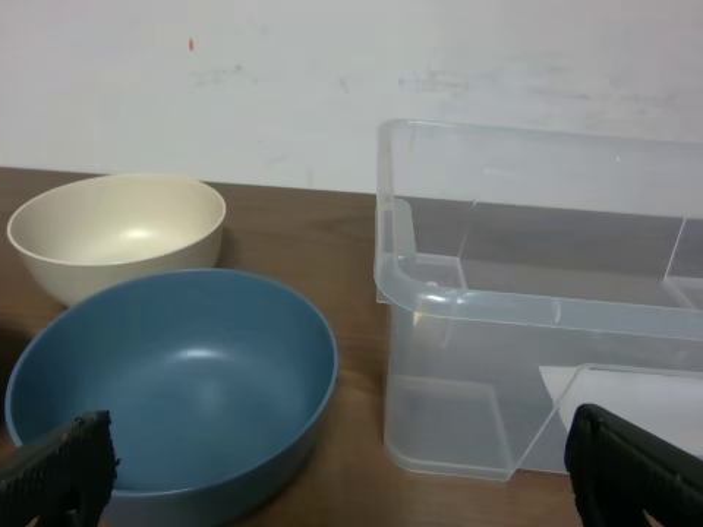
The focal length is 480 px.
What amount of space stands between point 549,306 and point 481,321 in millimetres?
31

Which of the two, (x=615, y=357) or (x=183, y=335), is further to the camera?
(x=183, y=335)

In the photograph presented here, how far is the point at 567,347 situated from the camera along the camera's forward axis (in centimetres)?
21.0

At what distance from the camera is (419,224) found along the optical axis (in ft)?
1.433

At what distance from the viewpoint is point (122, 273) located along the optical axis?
32.8 centimetres

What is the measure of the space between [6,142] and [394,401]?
60.6cm

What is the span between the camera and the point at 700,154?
0.397m

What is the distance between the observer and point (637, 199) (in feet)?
1.373

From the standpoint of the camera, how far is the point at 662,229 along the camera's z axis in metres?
0.431

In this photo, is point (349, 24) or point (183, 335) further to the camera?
point (349, 24)

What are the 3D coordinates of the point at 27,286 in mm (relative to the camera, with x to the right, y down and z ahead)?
(-276, 19, 389)

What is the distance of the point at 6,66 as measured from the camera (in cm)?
52.8

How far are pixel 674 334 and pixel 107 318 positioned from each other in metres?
0.307

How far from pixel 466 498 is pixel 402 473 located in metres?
0.037

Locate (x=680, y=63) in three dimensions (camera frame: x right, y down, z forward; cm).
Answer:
(34.6, -21.1, 51.2)

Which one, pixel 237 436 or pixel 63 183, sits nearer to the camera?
pixel 237 436

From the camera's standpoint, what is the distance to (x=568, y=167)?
40.6cm

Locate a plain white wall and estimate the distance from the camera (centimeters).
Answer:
(298,73), 52.5 centimeters
